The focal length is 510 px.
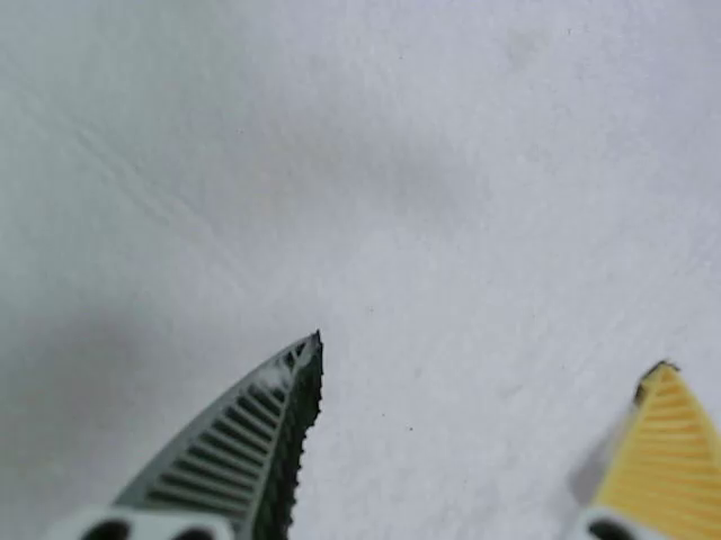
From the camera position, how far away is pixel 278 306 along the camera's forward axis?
0.635 feet

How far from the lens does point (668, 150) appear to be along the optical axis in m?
0.209

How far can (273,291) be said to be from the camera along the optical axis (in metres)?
0.194

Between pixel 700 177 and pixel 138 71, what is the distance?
0.232 meters

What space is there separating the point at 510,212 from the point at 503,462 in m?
0.096

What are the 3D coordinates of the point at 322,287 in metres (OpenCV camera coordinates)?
(-0.015, 0.006, 0.195)

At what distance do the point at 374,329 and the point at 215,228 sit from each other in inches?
2.86

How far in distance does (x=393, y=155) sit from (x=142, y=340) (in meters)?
0.120

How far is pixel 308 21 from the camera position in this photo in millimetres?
208

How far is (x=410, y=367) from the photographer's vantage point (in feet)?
0.631

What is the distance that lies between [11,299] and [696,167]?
0.905 ft

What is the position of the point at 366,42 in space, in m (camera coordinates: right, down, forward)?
(0.002, -0.094, 0.207)

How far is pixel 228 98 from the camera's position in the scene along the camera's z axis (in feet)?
0.666

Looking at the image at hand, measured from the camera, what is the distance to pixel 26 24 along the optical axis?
0.672ft

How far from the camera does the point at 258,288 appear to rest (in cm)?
19.4

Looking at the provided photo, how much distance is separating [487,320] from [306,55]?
0.128 meters

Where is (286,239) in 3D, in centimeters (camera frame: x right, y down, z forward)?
(-2.9, -1.3, 19.7)

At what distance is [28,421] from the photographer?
18.8 centimetres
